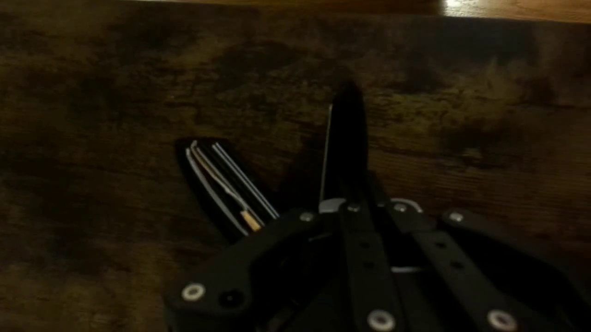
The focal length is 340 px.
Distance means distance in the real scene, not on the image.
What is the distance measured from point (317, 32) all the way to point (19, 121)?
0.250 metres

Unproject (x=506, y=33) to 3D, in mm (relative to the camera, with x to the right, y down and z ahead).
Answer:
(132, -85, 214)

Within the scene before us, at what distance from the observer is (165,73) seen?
0.828 ft

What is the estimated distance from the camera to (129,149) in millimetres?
265

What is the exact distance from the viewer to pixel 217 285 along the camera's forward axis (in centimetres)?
8.8

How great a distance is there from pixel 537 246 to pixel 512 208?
0.140m

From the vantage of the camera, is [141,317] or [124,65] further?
[141,317]

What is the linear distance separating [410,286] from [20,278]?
13.64 inches

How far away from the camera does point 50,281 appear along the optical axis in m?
0.291

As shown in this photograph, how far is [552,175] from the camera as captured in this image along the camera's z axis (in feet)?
0.723

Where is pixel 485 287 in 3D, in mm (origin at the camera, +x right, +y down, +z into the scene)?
(43, 28, 79)

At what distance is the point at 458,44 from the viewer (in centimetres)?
21.9

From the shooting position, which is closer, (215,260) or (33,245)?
(215,260)

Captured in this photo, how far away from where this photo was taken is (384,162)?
0.774 ft

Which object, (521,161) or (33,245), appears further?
(33,245)

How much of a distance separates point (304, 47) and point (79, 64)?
17.6 cm

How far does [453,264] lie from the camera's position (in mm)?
90

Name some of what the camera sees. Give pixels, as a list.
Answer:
- wallet (224, 187)
